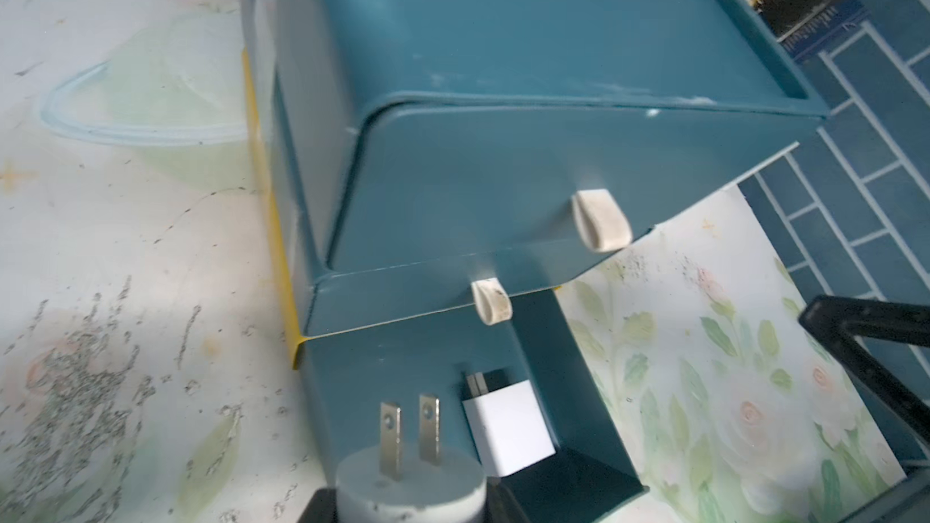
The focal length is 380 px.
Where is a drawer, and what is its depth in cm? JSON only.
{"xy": [526, 29], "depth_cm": 9.9}
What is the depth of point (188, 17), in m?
0.35
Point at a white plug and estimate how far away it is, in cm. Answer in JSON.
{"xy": [507, 430], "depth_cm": 26.2}
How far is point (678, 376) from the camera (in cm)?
37.9
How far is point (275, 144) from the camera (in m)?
0.18
